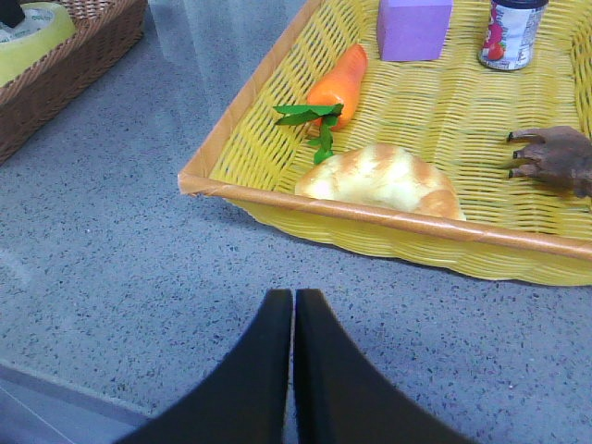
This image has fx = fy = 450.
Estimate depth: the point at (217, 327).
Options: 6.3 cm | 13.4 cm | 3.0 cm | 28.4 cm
28.4 cm
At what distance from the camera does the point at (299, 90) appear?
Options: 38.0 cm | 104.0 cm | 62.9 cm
38.0 cm
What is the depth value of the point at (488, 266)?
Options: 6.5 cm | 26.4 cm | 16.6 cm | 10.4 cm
26.4 cm
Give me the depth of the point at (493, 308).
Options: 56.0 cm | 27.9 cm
27.9 cm
